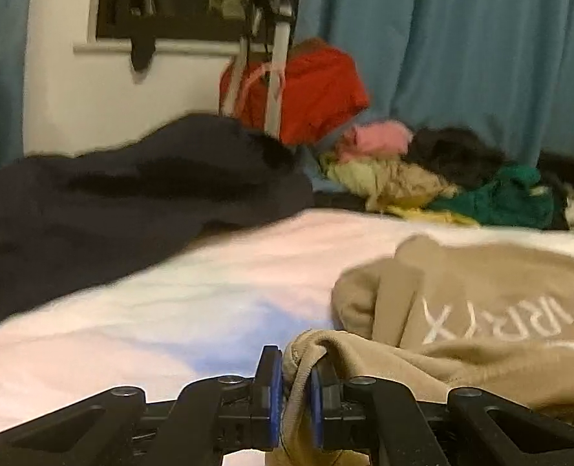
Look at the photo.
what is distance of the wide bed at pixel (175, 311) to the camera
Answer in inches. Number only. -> 16.1
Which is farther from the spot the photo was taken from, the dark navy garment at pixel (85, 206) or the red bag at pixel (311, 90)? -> red bag
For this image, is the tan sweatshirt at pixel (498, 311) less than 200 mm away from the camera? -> no
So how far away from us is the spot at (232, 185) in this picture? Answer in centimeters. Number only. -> 52.7
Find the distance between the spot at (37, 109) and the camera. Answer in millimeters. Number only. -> 1549
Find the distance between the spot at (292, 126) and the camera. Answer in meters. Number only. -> 1.284
